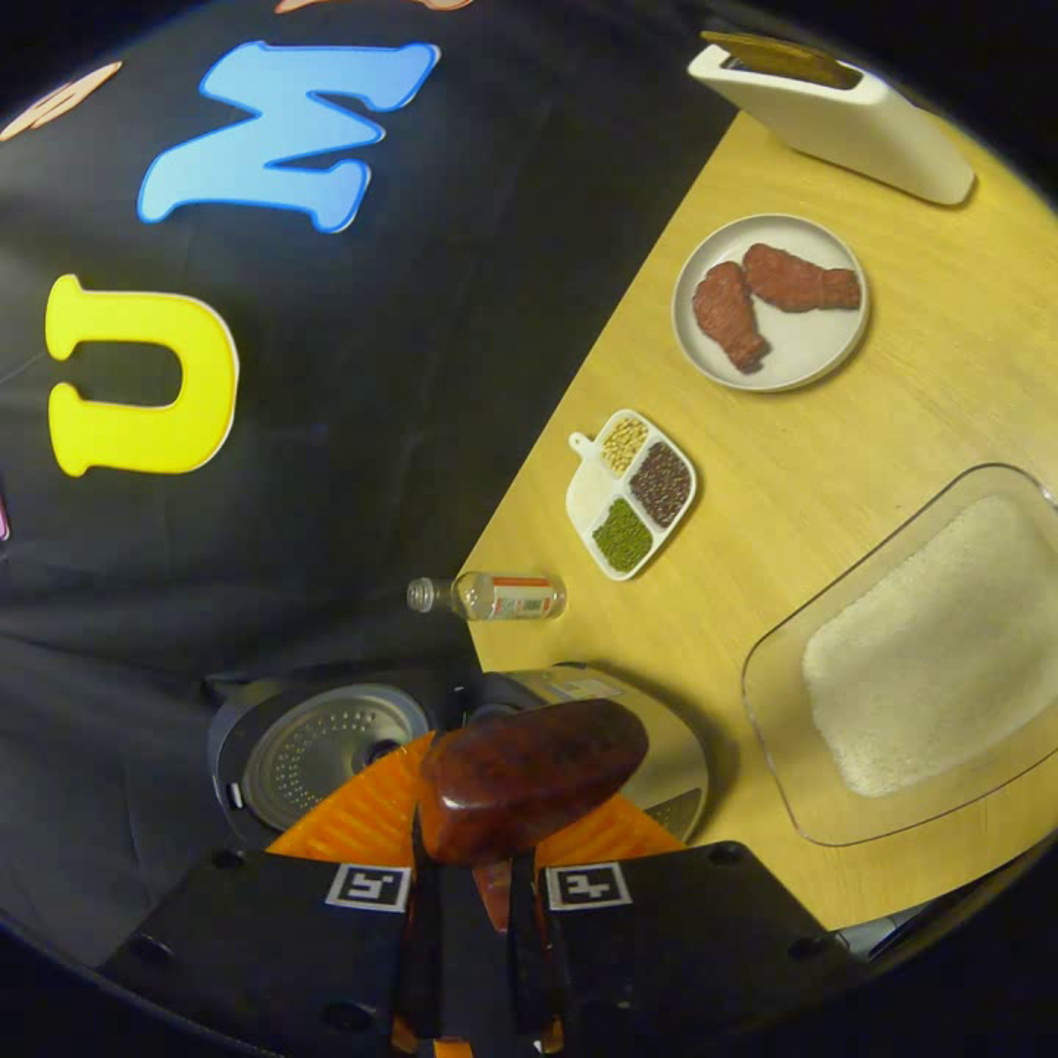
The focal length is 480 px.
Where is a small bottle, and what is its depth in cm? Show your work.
Pixel: (487, 597)
Endpoints: (407, 596), (565, 596)
Apparent span = 565 - 407 = 158 px
Real span ≈ 19.4 cm
Depth = focal length × real span / apparent span = 480 × 19.4 / 158 = 58.9 cm
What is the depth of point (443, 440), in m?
0.700
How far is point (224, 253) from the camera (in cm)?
42.4
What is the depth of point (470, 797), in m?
0.066
